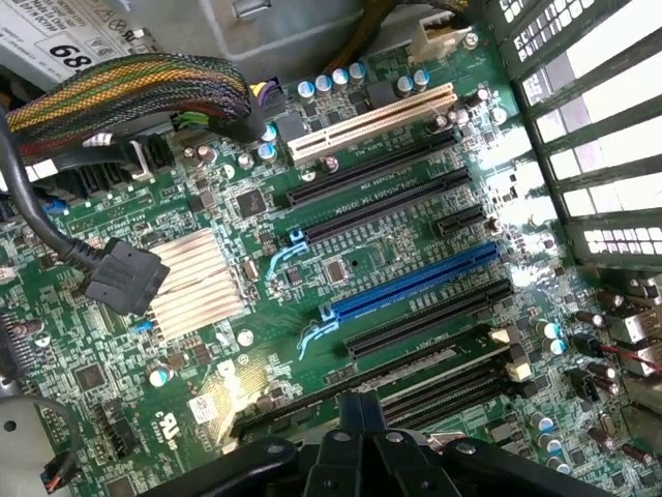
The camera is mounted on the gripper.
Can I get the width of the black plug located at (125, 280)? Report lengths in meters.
Around 0.024 meters
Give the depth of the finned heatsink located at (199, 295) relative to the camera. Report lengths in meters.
Around 0.200 meters
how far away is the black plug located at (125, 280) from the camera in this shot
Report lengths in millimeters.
Around 141 millimeters
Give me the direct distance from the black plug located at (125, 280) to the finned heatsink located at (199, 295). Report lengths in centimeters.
Around 6.0 centimeters
